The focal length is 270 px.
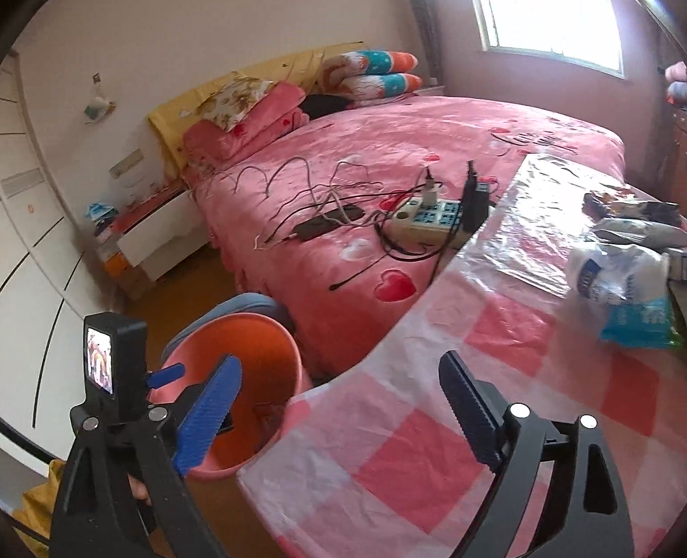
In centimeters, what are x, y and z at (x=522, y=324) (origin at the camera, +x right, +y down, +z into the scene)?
(12.5, 3.1, 15.9)

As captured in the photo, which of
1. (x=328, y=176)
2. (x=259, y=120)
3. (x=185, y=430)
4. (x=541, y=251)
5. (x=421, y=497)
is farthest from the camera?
(x=259, y=120)

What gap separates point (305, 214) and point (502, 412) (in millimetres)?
538

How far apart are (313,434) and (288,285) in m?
0.327

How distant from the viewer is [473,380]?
86 mm

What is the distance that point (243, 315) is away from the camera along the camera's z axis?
33.2cm

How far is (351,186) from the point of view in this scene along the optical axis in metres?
0.626

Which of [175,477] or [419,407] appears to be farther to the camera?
[419,407]

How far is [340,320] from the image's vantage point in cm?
34.7

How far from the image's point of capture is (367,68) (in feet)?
4.729

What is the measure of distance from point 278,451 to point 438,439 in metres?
0.093

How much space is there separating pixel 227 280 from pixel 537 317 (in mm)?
1349

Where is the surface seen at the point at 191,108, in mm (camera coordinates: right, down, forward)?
(-1000, -1128, 1326)

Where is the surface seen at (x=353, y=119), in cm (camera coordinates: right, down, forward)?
(5.2, -84.7, 127.0)

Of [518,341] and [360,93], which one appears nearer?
[518,341]

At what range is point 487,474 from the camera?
10.0 centimetres

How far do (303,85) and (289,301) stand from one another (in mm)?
1973

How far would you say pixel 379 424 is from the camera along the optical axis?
5.49 inches

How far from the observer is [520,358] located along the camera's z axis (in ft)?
0.467

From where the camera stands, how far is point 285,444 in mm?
140

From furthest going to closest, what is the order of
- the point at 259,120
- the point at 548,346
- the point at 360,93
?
the point at 360,93, the point at 259,120, the point at 548,346

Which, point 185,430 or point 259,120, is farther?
point 259,120

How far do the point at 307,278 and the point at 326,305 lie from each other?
69mm
